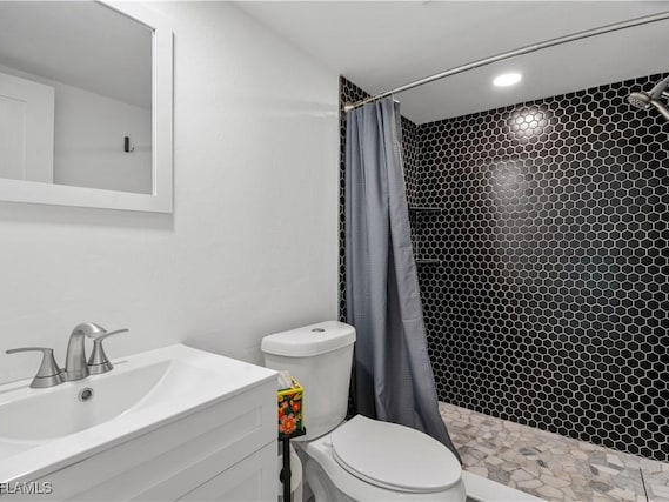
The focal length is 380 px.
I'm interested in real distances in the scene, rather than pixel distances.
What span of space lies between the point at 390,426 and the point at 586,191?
5.83 feet

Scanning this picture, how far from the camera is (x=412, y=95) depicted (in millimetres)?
2381

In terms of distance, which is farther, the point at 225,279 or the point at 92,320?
the point at 225,279

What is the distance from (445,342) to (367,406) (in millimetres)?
944

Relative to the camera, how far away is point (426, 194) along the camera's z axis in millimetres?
2853

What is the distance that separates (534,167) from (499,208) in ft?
1.08

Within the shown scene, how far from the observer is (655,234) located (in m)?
2.00

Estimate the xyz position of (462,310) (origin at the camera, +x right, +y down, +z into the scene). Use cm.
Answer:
(91, 43, 265)

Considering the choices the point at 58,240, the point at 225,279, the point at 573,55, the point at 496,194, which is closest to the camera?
the point at 58,240

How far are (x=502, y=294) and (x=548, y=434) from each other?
893mm

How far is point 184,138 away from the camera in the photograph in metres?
1.39

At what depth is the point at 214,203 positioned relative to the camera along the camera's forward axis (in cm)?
150

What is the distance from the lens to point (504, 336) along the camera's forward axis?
8.13ft

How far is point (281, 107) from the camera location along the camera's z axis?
1.79 meters

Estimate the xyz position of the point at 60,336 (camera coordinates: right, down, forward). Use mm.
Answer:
(-768, 241, 1086)

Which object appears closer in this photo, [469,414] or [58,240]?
[58,240]

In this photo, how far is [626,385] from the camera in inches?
82.2

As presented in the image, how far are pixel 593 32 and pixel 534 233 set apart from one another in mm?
1256

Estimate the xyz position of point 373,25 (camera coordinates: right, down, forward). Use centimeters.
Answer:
(17, -101, 168)

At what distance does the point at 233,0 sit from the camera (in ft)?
5.06

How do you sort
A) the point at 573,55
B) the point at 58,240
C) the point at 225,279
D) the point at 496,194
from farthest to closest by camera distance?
the point at 496,194 > the point at 573,55 > the point at 225,279 > the point at 58,240

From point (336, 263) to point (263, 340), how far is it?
682mm

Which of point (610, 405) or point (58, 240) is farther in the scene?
point (610, 405)
